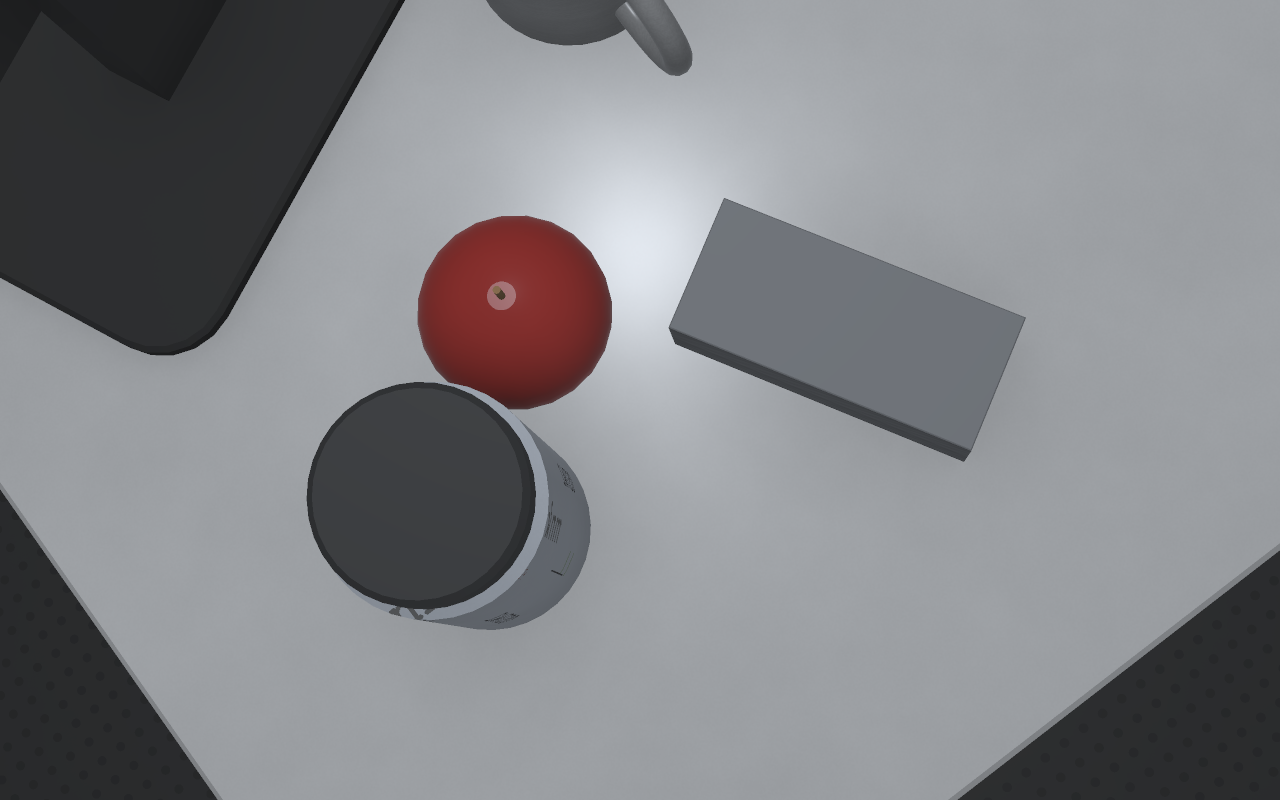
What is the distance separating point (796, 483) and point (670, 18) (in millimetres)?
161

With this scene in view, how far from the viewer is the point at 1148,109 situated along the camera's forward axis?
2.294 ft

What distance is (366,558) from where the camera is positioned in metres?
0.562

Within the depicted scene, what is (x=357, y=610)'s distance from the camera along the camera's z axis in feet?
2.292

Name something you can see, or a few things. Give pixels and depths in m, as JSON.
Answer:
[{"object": "block", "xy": [845, 329], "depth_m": 0.664}]

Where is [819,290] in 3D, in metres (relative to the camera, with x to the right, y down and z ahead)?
(0.059, -0.036, 0.666)

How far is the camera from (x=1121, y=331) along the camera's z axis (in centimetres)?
69.0

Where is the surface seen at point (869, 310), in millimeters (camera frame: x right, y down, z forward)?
(75, -29, 664)

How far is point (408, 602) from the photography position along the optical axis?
560 millimetres

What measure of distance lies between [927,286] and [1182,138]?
11.1 cm

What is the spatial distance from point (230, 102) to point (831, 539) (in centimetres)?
25.9

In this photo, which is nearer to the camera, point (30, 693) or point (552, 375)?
point (552, 375)

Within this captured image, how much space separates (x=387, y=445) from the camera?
1.856 ft

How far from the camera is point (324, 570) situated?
70.1 centimetres

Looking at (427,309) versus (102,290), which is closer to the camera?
(427,309)

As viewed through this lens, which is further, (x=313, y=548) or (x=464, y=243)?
(x=313, y=548)

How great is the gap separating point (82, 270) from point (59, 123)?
0.177 ft

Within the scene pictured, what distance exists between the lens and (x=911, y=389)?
2.163 feet
